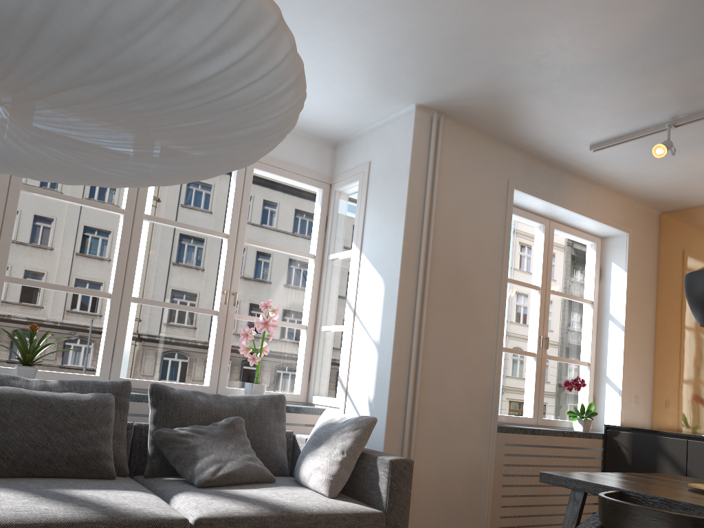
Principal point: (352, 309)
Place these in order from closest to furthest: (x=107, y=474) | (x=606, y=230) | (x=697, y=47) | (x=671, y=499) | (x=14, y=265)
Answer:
(x=671, y=499), (x=107, y=474), (x=697, y=47), (x=606, y=230), (x=14, y=265)

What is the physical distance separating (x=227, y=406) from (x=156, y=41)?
2.60m

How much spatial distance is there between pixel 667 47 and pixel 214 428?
2.99 metres

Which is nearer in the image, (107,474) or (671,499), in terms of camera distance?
(671,499)

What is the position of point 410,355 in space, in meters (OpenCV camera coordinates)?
(0.36, 0.28, 3.75)

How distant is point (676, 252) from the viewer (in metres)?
5.24

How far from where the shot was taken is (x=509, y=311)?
160 feet

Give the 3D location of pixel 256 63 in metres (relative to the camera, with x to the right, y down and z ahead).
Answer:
(-0.18, -0.47, 1.15)

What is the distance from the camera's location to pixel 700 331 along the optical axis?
497 cm

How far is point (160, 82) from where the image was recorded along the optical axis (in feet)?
3.68

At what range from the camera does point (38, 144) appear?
4.69 feet

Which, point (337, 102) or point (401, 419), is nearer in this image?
point (401, 419)

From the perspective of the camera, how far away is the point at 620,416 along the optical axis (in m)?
4.93

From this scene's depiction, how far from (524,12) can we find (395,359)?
197 cm

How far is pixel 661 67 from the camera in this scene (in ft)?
10.4

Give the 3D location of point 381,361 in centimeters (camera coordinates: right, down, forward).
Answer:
(18, 32, 376)

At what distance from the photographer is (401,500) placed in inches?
116

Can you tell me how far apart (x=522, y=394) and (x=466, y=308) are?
46105 millimetres

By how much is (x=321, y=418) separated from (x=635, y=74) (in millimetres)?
2526

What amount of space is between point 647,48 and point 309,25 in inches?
67.2

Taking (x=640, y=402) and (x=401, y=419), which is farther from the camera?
(x=640, y=402)

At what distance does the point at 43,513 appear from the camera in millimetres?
2140

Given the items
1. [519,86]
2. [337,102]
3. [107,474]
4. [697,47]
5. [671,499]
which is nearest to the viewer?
[671,499]
